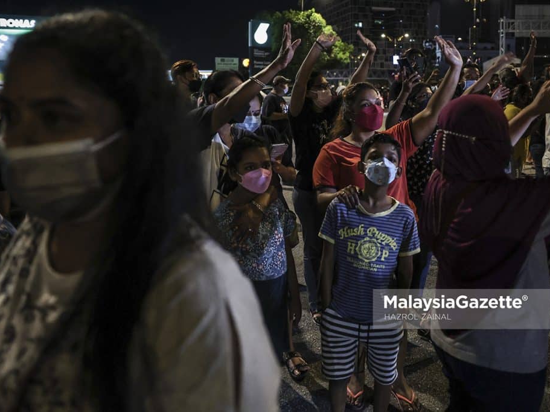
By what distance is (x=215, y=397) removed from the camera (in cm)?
97

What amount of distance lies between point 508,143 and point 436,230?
467mm

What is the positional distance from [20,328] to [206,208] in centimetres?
45

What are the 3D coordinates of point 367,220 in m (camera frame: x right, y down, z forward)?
(0.52, 0.08, 3.19)

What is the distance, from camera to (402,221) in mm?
3216

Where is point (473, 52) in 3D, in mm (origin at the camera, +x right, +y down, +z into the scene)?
(27204, -21002, 78495)

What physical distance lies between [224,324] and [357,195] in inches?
92.7

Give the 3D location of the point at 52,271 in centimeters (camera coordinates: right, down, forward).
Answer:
(-47, 14, 122)

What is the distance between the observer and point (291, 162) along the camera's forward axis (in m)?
5.94

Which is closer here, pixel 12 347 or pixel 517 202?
pixel 12 347

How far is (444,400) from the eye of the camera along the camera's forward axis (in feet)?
12.0

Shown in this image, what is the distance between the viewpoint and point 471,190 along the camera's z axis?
2.29m

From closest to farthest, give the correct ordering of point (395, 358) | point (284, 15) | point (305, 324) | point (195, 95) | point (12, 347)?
point (12, 347)
point (395, 358)
point (305, 324)
point (195, 95)
point (284, 15)

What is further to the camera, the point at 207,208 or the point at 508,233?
the point at 508,233

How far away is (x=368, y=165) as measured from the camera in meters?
3.26

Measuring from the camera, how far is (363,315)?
3.13 metres

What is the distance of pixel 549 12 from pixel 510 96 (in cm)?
3705

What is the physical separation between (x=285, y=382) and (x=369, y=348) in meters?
0.95

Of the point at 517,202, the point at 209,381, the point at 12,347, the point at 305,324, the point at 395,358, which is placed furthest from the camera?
the point at 305,324

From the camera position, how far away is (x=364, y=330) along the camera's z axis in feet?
10.4

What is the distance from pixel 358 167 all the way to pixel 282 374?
63.5 inches

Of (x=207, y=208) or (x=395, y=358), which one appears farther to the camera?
(x=395, y=358)

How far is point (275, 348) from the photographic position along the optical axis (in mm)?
3335
